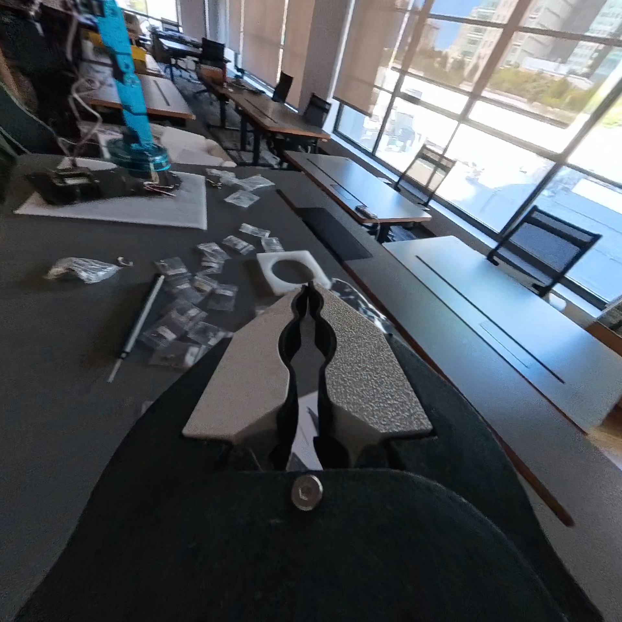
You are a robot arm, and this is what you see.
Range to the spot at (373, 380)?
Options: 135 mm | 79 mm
79 mm

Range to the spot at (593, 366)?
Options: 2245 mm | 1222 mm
1222 mm

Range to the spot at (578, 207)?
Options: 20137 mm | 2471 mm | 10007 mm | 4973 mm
2471 mm

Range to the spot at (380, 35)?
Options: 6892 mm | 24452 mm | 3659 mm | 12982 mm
3659 mm

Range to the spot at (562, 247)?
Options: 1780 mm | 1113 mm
1780 mm

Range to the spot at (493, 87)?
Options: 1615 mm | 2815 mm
2815 mm

